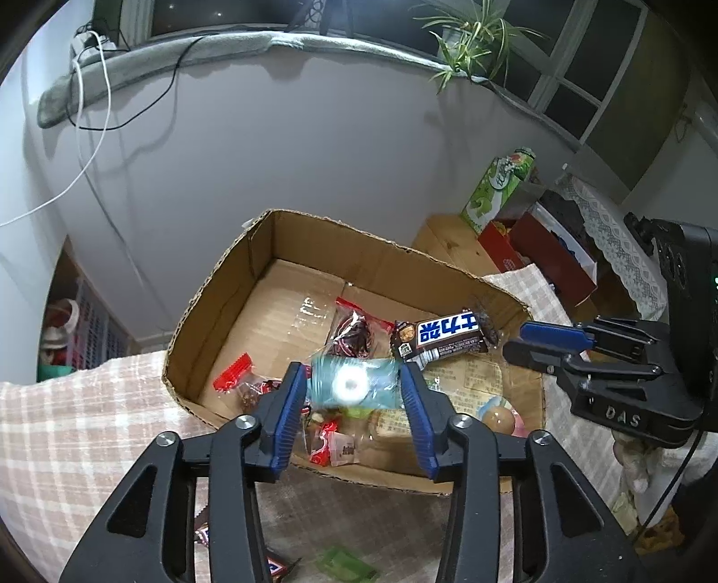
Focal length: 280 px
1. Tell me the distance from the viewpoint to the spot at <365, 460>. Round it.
~18 centimeters
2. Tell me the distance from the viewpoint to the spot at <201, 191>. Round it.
~46 centimeters
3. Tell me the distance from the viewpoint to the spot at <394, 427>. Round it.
~17 centimeters
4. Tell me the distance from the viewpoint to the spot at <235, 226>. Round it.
~57 centimeters
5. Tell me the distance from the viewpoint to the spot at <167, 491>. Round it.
~4 centimeters
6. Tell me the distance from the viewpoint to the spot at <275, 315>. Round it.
~23 centimeters
